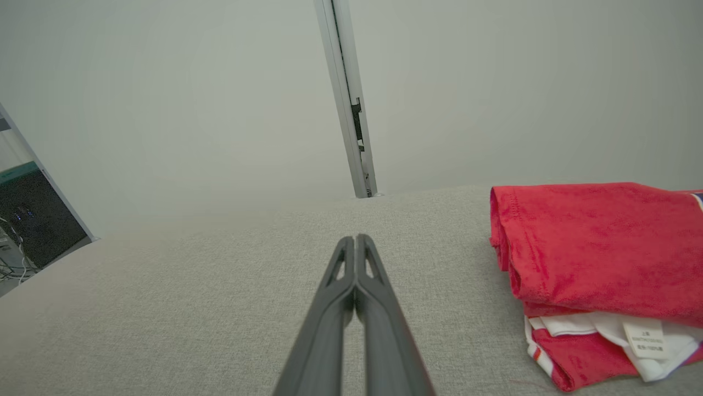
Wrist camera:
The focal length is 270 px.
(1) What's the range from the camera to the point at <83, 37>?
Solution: Somewhere near 61.1 centimetres.
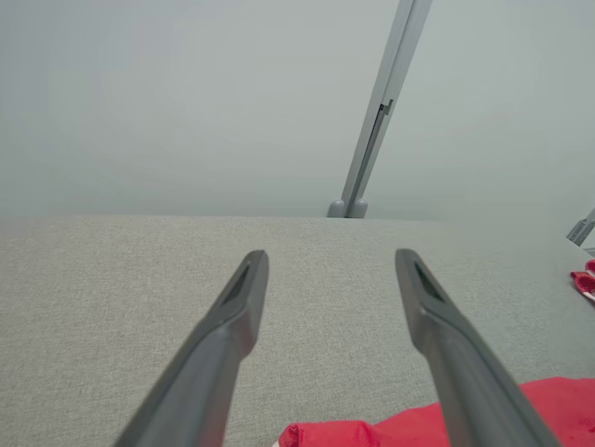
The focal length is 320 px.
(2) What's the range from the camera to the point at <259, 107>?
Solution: Somewhere near 60.4 centimetres.
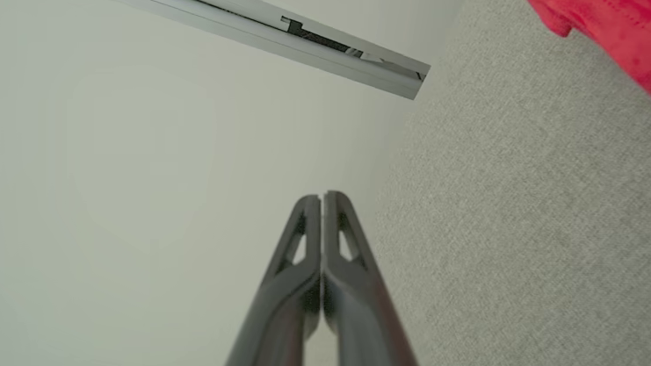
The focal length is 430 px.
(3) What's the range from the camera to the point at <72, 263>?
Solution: Somewhere near 80.9 centimetres.
